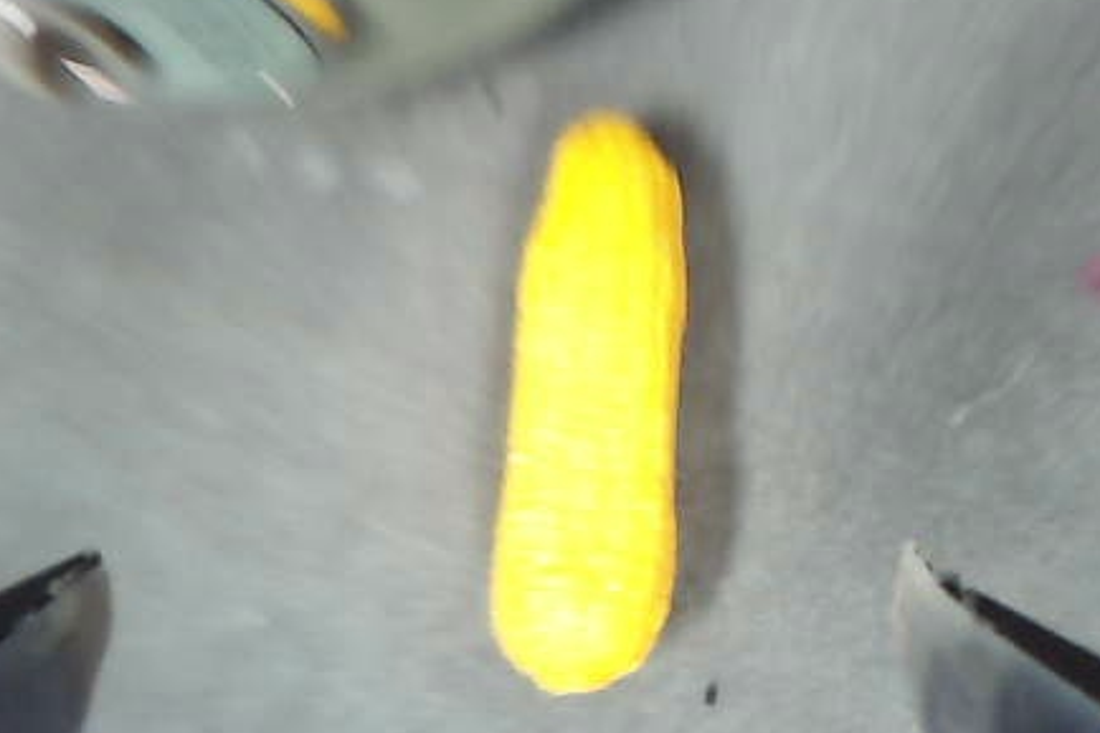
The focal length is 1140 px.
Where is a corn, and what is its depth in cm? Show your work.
Pixel: (589, 402)
Edge pixels: (573, 693), (625, 114)
Apparent size = sqrt((625 - 573)**2 + (693 - 114)**2) = 581 px
Real size ~ 14.0 cm
Depth = focal length * real size / apparent size = 1140 * 14.0 / 581 = 27.5 cm
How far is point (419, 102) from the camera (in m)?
0.323
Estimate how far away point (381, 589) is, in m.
0.305
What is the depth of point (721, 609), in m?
0.281
